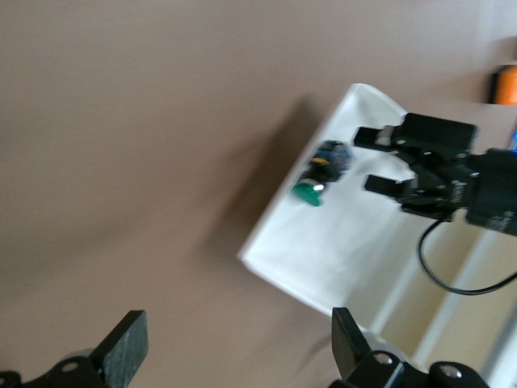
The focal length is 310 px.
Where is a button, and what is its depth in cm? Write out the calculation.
Location: (322, 171)
Edge pixels: (302, 200), (343, 143)
Apparent size = sqrt((343 - 302)^2 + (200 - 143)^2) = 70 px
True size: about 8.4 cm
Distance = focal length * true size / apparent size = 310 * 8.4 / 70 = 37.2 cm
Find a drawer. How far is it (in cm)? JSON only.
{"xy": [338, 250], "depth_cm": 47.5}
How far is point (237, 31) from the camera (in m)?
0.34
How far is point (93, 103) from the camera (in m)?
0.28
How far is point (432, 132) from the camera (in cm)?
31.2
